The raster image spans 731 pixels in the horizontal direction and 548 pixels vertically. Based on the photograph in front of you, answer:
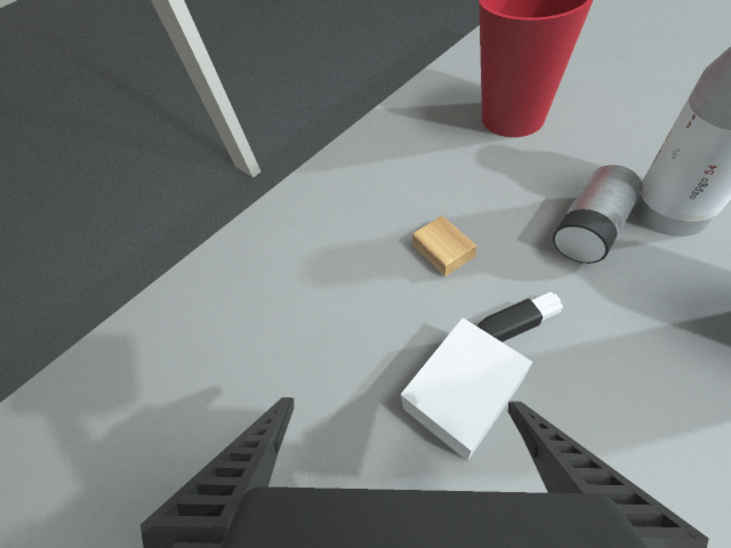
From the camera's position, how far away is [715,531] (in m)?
0.181

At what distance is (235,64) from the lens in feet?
6.948

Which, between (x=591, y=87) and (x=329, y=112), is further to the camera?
(x=329, y=112)

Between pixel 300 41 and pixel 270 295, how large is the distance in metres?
2.266

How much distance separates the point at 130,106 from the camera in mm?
2021

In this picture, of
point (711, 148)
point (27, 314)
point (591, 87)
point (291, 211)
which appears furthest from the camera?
point (27, 314)

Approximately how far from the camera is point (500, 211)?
0.988 ft

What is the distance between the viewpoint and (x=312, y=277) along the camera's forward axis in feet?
0.954

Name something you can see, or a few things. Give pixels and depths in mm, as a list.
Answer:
- cup [524, 59]: 284 mm
- battery [597, 214]: 247 mm
- plug [521, 316]: 237 mm
- bottle [692, 160]: 228 mm
- block [443, 246]: 273 mm

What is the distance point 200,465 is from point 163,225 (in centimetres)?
145.8

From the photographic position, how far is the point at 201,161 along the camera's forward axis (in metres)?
1.689

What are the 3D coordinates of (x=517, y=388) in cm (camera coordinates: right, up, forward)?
(8.5, -6.4, 22.8)

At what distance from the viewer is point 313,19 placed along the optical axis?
228.5 centimetres

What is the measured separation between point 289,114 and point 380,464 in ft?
5.911

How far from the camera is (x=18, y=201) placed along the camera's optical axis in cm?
170.7

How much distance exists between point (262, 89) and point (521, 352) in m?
2.023

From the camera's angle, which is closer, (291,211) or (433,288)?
(433,288)

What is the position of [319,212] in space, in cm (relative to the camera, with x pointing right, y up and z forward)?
(-3.7, 4.9, 32.6)
